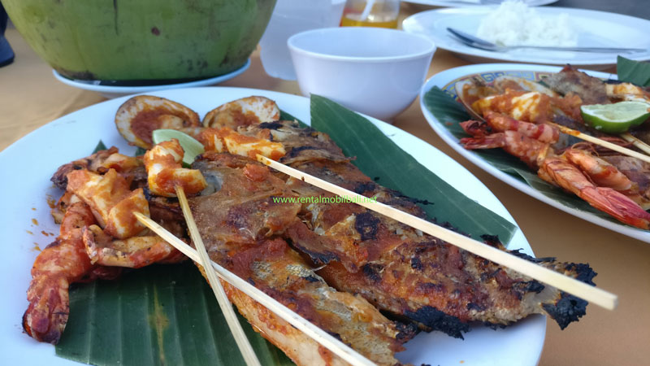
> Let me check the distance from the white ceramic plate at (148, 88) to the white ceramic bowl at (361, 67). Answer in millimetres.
159 millimetres
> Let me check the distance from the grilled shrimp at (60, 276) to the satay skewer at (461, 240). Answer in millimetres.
163 millimetres
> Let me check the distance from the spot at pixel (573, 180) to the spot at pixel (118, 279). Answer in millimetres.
233 millimetres
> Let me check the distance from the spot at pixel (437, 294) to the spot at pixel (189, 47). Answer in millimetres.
262 millimetres
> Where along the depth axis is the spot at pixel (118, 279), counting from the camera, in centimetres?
22.5 centimetres
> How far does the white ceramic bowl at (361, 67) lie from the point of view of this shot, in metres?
0.334 metres
